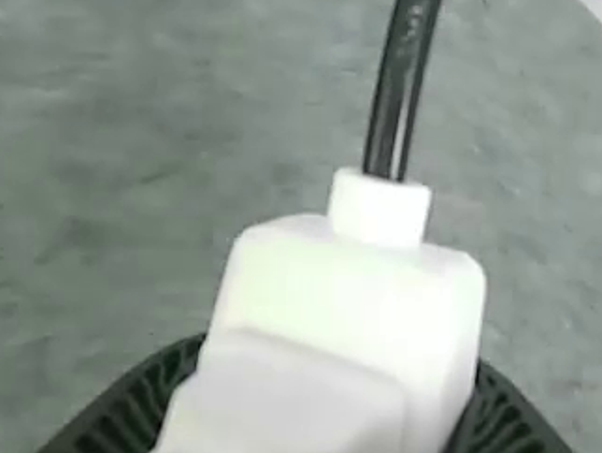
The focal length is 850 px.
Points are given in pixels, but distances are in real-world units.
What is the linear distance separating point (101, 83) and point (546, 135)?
0.175m

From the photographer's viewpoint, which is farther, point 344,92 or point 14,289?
point 344,92

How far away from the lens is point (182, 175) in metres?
0.285

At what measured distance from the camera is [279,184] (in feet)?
0.967

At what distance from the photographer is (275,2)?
0.319 meters

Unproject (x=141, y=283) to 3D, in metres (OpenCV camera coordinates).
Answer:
(-0.050, 0.018, 0.268)

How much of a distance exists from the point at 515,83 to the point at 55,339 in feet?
0.676

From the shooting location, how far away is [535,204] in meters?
0.326

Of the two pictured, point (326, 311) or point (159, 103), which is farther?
point (159, 103)

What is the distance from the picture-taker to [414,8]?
0.116 metres

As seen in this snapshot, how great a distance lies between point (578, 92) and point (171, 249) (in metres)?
0.189

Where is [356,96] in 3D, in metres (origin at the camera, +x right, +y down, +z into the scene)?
(0.021, -0.049, 0.316)

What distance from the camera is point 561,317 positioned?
31.3 cm

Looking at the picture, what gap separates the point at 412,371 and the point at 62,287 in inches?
7.01

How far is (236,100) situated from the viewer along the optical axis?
300 mm

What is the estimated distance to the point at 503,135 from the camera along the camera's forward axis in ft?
1.092

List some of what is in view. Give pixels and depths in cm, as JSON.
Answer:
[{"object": "white socket block", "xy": [354, 298], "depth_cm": 10.7}]

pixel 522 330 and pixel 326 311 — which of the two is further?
pixel 522 330
